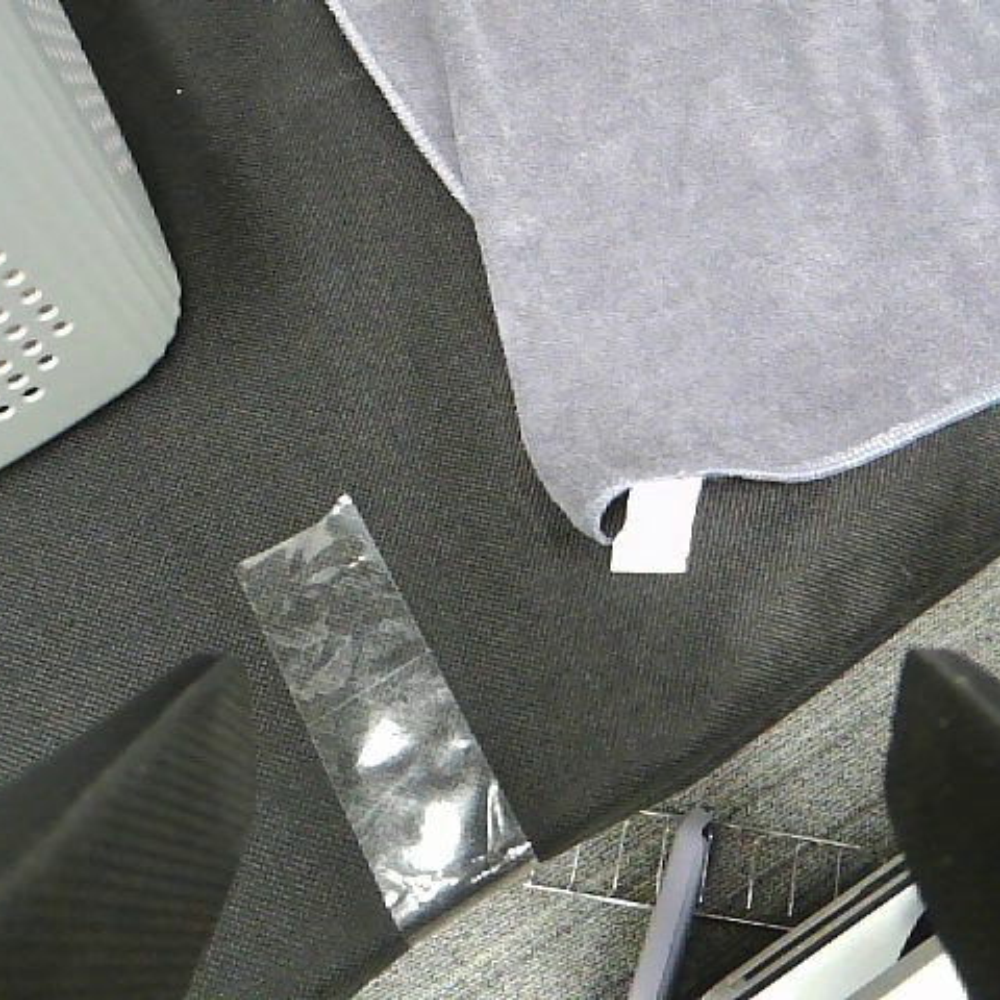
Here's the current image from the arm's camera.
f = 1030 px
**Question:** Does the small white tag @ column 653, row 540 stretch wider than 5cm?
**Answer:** no

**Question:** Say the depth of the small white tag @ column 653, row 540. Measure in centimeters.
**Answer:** ~35cm

